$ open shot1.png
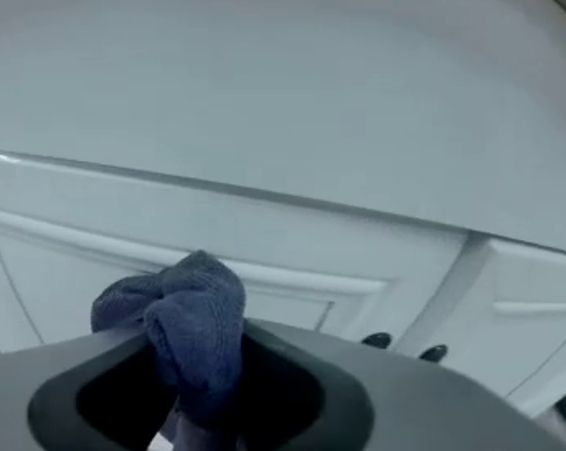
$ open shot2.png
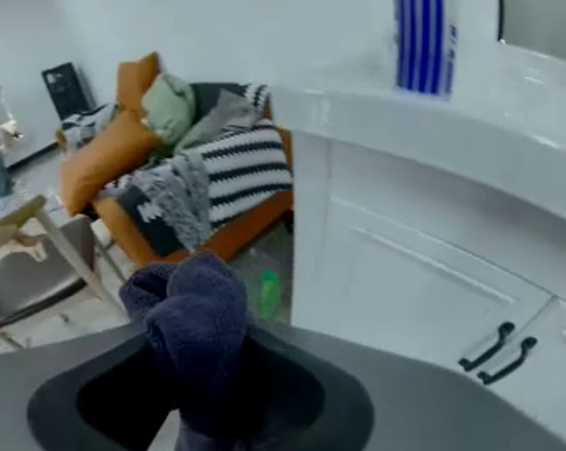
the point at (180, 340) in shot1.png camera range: 78 mm
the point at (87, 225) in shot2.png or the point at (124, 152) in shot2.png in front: The point at (87, 225) in shot2.png
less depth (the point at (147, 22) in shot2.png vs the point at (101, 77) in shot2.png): The point at (147, 22) in shot2.png
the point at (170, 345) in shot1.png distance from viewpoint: 77 mm
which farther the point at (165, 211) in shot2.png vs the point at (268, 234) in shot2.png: The point at (268, 234) in shot2.png
